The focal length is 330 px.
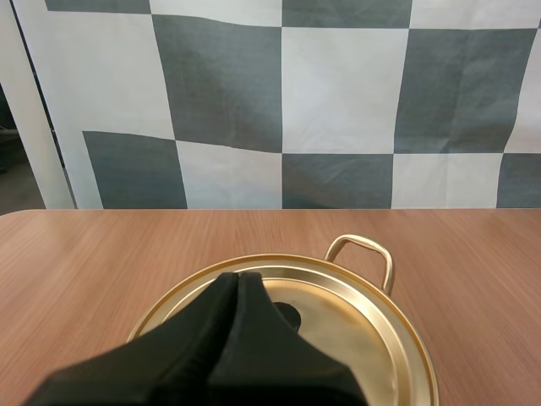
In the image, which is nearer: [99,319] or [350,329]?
[350,329]

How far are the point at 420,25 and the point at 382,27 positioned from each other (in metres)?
0.05

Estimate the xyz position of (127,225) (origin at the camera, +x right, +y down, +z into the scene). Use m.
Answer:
(-0.194, 0.030, 0.425)

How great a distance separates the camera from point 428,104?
17.13 inches

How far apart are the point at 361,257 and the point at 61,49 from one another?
469mm

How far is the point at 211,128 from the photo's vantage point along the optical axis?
44.7 cm

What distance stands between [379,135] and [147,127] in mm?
324

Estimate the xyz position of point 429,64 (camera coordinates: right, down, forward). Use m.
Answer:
(0.196, -0.176, 0.417)

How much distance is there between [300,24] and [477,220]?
0.35 meters

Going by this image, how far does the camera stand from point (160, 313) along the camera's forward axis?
7.90 inches

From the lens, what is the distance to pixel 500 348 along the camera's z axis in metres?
0.27

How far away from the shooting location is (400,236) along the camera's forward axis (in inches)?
16.07

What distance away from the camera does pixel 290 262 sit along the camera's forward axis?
9.67 inches

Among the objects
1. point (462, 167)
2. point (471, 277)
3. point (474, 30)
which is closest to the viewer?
point (471, 277)

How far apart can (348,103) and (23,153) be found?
319.1 centimetres

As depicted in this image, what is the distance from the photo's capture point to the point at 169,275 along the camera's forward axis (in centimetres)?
34.3

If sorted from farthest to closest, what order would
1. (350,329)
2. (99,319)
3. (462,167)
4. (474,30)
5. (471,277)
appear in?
(462,167) > (474,30) > (471,277) > (99,319) > (350,329)

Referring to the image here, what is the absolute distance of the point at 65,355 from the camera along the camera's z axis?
25.9 centimetres

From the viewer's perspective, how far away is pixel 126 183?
51.8cm

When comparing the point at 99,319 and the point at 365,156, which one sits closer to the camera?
the point at 99,319

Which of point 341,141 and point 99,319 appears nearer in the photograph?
point 99,319

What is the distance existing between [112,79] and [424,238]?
0.46 metres

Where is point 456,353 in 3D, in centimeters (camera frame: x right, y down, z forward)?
(14.5, 12.2, 26.2)
